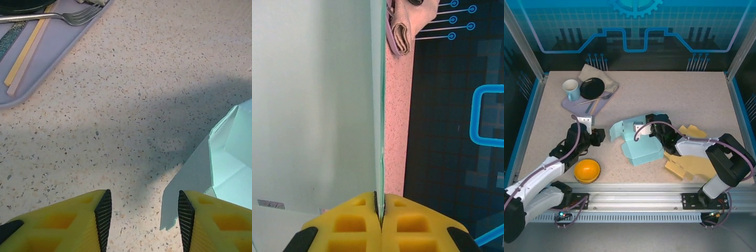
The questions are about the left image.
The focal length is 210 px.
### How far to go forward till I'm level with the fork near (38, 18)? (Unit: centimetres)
approx. 23.9 cm

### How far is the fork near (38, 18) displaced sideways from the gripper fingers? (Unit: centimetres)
left: 14.7 cm

